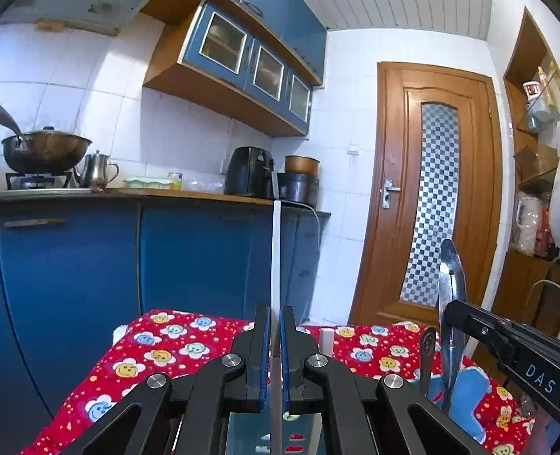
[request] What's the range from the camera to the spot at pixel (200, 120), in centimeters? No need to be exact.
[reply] Around 121 centimeters
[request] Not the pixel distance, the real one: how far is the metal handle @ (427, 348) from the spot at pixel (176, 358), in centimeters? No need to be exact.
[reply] Around 28 centimeters
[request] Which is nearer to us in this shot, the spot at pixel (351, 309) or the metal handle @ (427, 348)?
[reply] The metal handle @ (427, 348)
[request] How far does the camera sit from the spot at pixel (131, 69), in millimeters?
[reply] Around 786 millimeters
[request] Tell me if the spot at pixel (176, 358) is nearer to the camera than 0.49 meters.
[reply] Yep
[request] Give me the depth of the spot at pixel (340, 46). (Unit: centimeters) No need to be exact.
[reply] Around 149 centimeters
